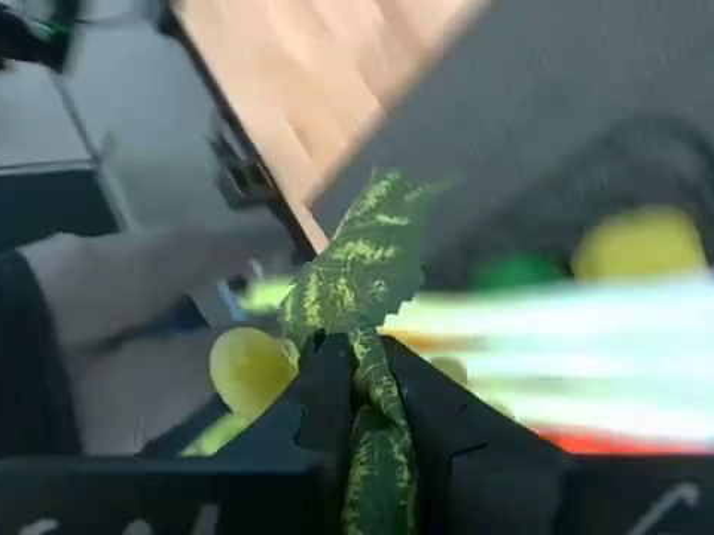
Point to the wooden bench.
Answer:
[311,89]

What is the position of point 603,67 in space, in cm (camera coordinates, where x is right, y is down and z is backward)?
(15.2, -12.4, -31.0)

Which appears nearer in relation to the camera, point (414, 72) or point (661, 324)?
point (661, 324)

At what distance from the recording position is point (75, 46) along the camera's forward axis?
72.6 centimetres

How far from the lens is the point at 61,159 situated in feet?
7.842

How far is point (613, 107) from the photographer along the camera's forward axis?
0.311 metres

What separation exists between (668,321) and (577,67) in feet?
0.676

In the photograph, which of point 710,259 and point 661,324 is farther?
point 710,259

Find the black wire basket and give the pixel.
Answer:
[682, 156]

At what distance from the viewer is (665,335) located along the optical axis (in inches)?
7.00

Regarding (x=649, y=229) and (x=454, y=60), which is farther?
(x=454, y=60)

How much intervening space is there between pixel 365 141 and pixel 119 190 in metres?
2.227

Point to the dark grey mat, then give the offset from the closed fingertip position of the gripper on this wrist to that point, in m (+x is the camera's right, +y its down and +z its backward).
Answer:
[563, 75], offset (0.132, -0.145, -0.215)

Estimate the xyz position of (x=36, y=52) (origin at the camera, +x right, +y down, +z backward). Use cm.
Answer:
(-49.1, -33.0, -69.8)

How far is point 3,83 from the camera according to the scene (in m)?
2.569

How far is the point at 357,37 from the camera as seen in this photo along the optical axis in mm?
411

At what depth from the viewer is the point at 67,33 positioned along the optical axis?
0.705 metres

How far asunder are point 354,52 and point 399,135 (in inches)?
3.32

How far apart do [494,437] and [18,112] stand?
3.246 m

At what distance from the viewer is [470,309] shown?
0.786 ft
